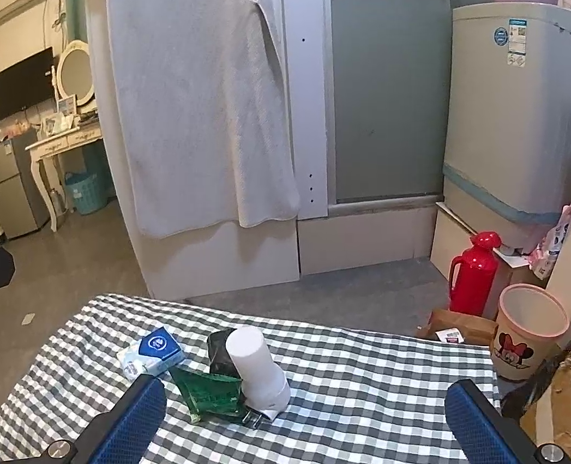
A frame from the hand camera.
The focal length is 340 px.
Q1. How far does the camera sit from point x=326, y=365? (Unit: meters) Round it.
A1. 0.33

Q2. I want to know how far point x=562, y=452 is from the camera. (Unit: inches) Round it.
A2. 2

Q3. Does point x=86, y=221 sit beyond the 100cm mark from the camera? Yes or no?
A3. yes

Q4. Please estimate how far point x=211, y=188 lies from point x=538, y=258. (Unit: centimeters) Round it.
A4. 106

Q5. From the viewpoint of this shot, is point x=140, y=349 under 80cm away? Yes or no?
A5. yes

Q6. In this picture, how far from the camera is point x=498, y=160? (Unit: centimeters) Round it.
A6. 86

